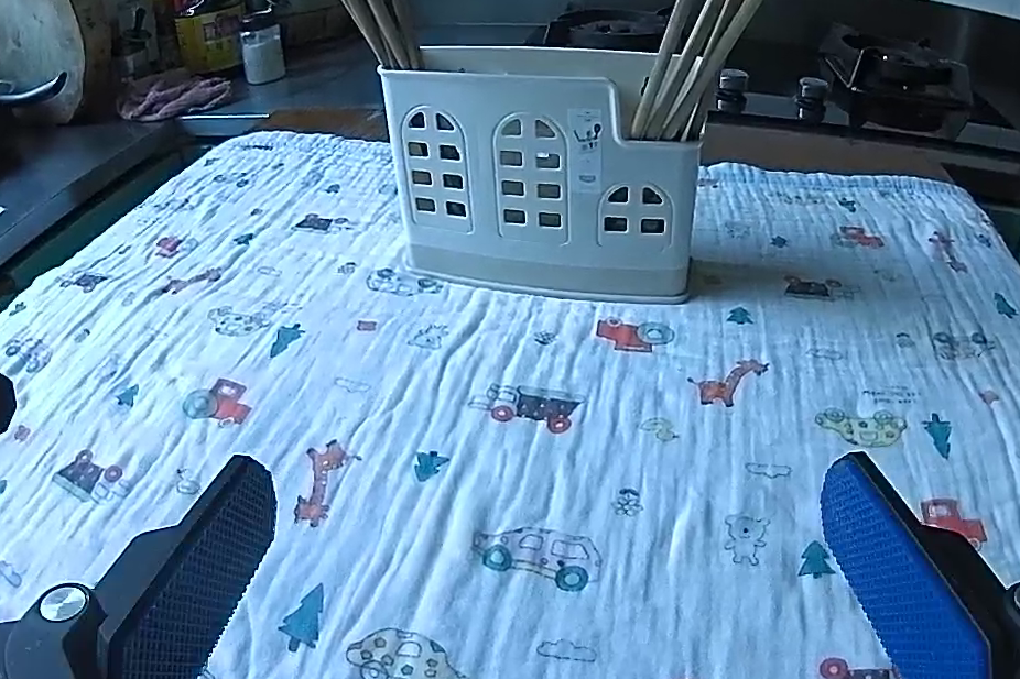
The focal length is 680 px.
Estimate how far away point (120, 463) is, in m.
0.299
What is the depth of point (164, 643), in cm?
6.9
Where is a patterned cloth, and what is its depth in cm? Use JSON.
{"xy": [548, 671], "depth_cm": 21.8}
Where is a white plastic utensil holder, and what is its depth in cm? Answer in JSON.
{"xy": [523, 185], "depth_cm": 39.8}
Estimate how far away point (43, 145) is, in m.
0.794
